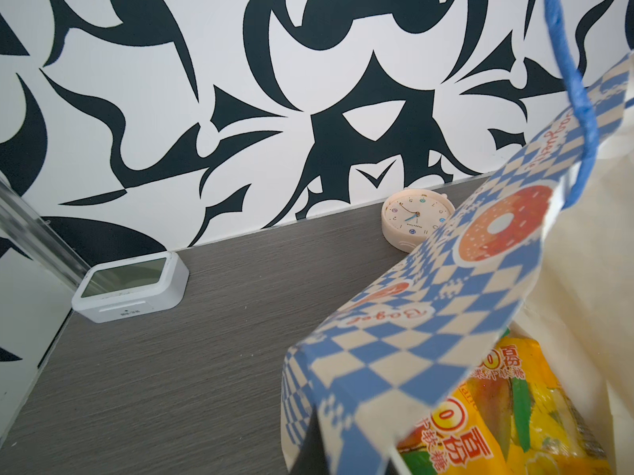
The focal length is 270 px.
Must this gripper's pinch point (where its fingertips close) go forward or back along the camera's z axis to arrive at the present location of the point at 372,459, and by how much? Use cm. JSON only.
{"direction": "back", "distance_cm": 4.0}

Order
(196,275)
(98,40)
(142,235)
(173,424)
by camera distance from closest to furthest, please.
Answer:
(173,424) < (98,40) < (196,275) < (142,235)

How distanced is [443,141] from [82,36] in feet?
1.903

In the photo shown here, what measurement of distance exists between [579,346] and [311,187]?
0.437m

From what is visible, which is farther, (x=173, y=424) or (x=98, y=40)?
(x=98, y=40)

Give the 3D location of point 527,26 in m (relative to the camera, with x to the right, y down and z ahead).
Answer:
(0.364, -0.342, 0.415)

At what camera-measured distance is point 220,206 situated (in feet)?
1.716

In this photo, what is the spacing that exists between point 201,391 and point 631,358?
0.419 metres

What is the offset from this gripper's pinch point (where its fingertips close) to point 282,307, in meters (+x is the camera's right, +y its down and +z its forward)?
(-0.056, 0.048, 0.304)

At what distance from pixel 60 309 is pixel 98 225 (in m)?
0.152

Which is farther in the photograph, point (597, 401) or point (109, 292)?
point (109, 292)

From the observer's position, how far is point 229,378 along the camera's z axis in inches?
13.49

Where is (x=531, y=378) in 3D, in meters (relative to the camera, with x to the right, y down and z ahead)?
(0.210, 0.129, 0.247)

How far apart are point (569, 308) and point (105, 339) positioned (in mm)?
573

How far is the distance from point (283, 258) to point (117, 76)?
13.16 inches

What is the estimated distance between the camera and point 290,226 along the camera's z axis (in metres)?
0.524

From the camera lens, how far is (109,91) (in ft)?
1.275

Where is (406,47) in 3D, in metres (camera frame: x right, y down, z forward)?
(0.147, -0.289, 0.409)

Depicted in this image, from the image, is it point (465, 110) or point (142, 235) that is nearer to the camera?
point (465, 110)

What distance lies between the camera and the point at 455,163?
553 mm

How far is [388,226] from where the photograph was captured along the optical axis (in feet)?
1.433

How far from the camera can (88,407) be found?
1.152 ft

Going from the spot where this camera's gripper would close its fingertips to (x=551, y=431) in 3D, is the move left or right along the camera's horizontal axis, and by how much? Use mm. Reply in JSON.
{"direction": "right", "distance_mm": 199}

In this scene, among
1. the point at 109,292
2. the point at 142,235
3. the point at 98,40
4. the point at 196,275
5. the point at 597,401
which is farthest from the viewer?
the point at 142,235

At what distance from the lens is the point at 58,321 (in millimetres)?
508

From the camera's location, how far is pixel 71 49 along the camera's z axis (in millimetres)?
355

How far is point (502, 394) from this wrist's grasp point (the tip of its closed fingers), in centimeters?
24.1
